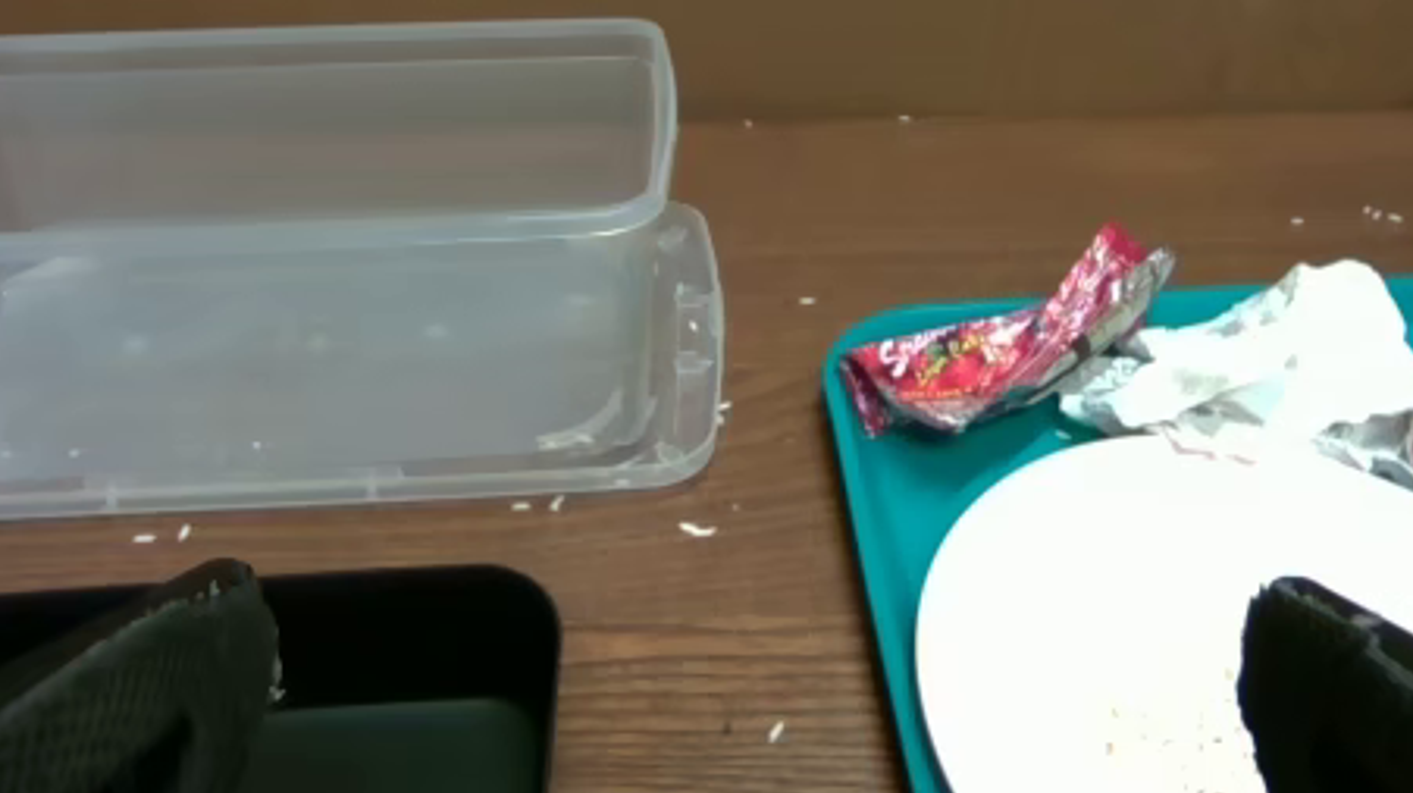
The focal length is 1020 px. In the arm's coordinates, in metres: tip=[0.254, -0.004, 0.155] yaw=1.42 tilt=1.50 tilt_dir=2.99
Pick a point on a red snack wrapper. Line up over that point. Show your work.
Red snack wrapper: pixel (1010, 355)
Going straight down, the gripper lands: below the image
Error right in the image: about 0.091 m
Error up in the image: about 0.233 m
Image right, in the arm's axes = (cos(yaw), sin(yaw)) = (cos(1.42), sin(1.42)) = (0.150, 0.989)
Image up, in the arm's axes = (-sin(yaw), cos(yaw)) = (-0.989, 0.150)
Move = error right * image right + error up * image up = 0.091 * (0.150, 0.989) + 0.233 * (-0.989, 0.150) = (-0.217, 0.125) m
Target = tip + move = (0.254, -0.004) + (-0.217, 0.125) = (0.037, 0.121) m
Length of the move = sqrt((-0.217)^2 + 0.125^2) = 0.250 m
Already lined up (within 0.02 m)? 0.250 >= 0.02, so no
